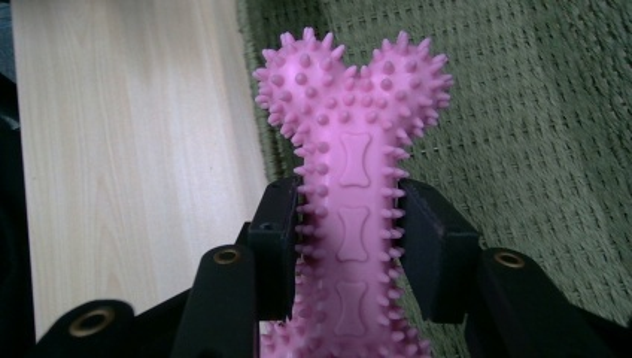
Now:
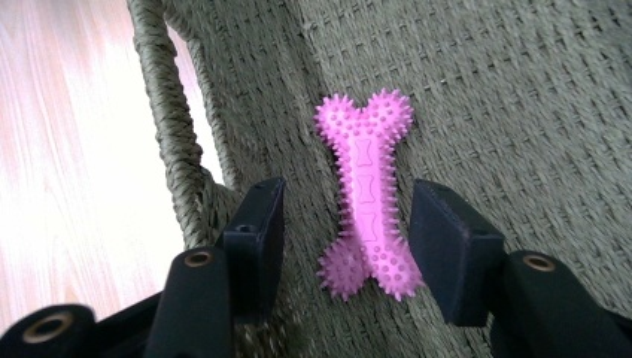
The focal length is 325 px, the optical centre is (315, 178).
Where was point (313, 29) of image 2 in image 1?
hidden
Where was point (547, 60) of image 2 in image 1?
[527, 141]
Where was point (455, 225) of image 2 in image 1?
on the gripper
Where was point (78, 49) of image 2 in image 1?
[141, 66]
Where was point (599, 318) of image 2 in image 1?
on the gripper
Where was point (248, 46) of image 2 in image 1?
hidden
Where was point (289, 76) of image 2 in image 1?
hidden
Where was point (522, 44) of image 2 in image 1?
[510, 125]
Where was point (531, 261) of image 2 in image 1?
on the gripper
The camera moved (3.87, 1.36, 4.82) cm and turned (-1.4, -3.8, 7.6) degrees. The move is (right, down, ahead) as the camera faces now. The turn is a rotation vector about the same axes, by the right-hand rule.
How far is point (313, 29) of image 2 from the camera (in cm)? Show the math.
In image 1: hidden, so can't triangulate
Estimated depth: about 22.7 cm
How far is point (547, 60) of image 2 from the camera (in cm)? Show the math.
In image 1: (527, 141)
Lens distortion: small
Corrected for the turn = (527, 141) rotated by (1.4, 3.8, -7.6) degrees = (552, 100)
Parallax in y = 100 - 60 = 40 px
Pixels from centre = 100 - 178 = -78 px
Depth = (focal length * move down - pixels from centre * move ahead) / parallax = (325 * 1.36 - (-78) * 4.82) / 40 = (442 - (-375.96)) / 40 = 817.96 / 40 = 20.4 cm
